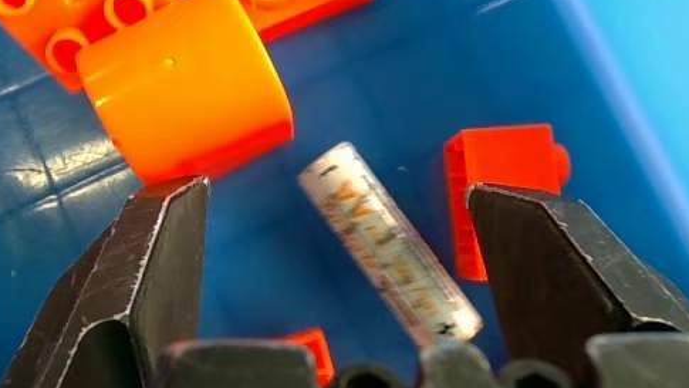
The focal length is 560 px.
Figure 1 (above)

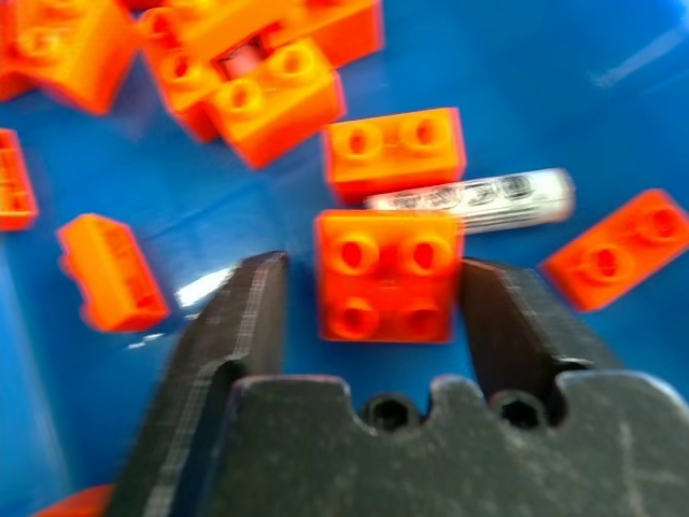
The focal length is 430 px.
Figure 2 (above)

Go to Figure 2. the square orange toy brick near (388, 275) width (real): 0.03 m
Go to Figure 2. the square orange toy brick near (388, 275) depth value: 0.10 m
